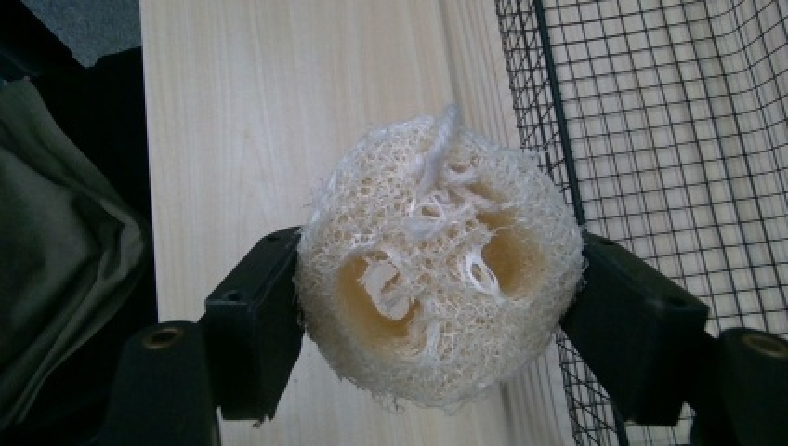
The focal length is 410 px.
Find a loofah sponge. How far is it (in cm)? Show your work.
Location: (441, 246)
Edges: (362, 387), (504, 149)
Size in pixels = sqrt((504 - 362)^2 + (387 - 149)^2) = 277 px
Actual size: about 5.3 cm
Distance from the camera = focal length * actual size / size in pixels = 410 * 5.3 / 277 = 7.8 cm
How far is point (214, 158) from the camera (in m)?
0.269
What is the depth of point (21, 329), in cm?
35.0
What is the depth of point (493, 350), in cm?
7.2
